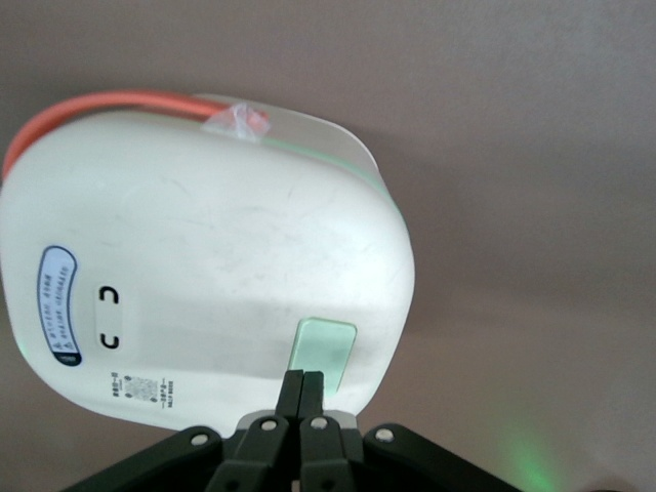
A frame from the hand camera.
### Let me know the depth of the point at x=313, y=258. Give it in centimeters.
approximately 16.3 cm

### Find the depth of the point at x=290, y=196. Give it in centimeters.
approximately 15.6 cm

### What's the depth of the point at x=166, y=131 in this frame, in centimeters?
approximately 15.5 cm

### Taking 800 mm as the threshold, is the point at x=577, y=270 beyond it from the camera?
nope

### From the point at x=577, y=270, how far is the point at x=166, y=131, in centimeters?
approximately 36.3 cm

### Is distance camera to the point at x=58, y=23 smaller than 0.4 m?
yep

